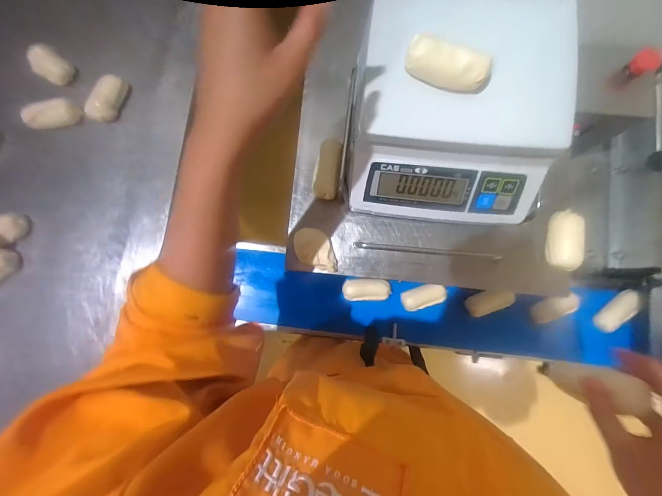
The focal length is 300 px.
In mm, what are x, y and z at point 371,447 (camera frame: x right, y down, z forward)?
(26, 124, 186)

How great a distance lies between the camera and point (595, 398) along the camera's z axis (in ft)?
0.91

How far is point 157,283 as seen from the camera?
0.819 feet

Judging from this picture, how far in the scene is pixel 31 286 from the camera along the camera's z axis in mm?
597

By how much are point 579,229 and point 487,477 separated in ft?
1.24

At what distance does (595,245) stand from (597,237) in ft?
0.06

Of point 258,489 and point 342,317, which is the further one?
point 342,317

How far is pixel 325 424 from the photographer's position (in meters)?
0.20

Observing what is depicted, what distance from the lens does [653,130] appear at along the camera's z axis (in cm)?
58.9

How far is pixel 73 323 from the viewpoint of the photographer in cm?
57.1

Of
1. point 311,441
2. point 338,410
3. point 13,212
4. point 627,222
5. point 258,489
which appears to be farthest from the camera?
point 627,222

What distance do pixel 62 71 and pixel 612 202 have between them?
112.4cm

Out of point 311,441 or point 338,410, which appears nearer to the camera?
point 311,441

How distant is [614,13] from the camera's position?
809 millimetres

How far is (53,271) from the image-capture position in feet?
1.97

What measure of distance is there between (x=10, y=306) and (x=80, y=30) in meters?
0.51

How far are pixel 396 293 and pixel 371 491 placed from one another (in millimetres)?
467

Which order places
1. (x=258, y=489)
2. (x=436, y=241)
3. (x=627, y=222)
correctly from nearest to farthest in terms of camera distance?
(x=258, y=489) → (x=436, y=241) → (x=627, y=222)

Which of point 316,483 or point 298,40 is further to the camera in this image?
point 298,40

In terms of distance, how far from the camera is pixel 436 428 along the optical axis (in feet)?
0.68

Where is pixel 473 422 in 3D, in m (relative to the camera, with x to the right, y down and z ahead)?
(0.109, 0.133, 0.228)

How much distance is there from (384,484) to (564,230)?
427mm

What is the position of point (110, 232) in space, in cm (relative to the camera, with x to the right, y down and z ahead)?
(-41.1, -2.9, 55.7)
